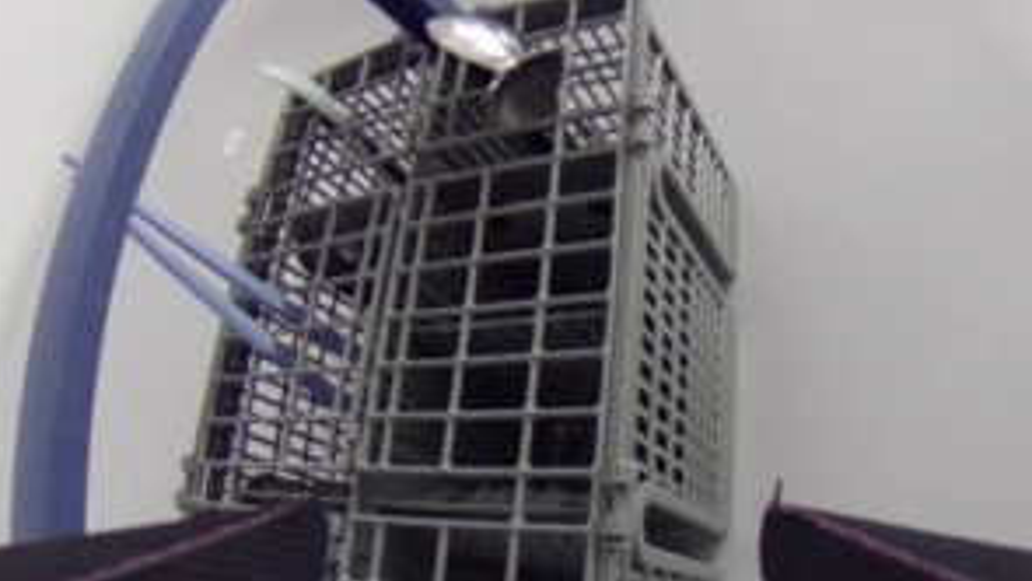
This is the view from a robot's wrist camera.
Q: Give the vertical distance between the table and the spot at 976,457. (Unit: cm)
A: approximately 0.0 cm
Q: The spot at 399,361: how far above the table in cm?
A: approximately 12.2 cm
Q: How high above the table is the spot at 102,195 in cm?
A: approximately 21.7 cm
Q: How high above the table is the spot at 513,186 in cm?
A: approximately 11.7 cm
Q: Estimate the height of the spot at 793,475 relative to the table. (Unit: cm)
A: approximately 0.0 cm
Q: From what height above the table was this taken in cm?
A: approximately 28.1 cm
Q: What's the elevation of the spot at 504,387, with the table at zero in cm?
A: approximately 11.2 cm
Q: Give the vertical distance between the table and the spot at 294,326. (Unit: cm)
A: approximately 12.2 cm
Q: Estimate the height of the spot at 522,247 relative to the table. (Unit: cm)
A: approximately 11.6 cm
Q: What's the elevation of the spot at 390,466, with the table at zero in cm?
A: approximately 12.2 cm
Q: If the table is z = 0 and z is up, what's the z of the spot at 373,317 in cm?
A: approximately 12.1 cm
